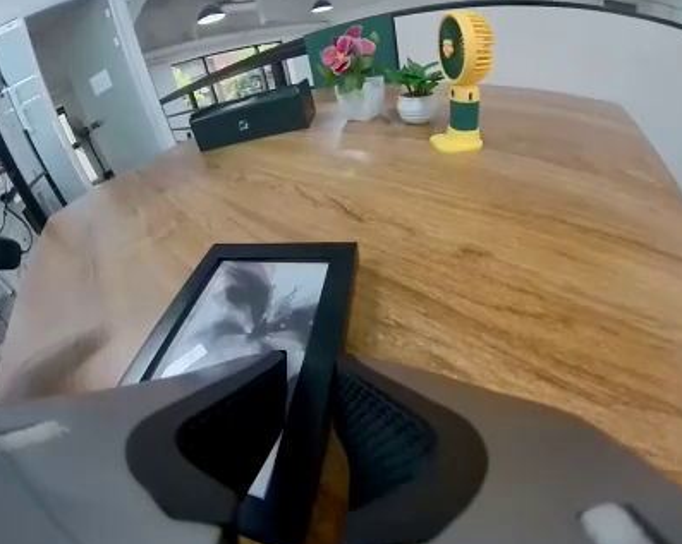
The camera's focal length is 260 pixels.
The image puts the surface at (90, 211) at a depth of 361 millimeters.
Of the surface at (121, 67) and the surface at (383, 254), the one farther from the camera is the surface at (121, 67).
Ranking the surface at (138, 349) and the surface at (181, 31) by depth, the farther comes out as the surface at (181, 31).
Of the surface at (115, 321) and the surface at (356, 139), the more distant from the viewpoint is the surface at (356, 139).
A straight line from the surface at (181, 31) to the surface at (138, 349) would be 5892 millimeters long.
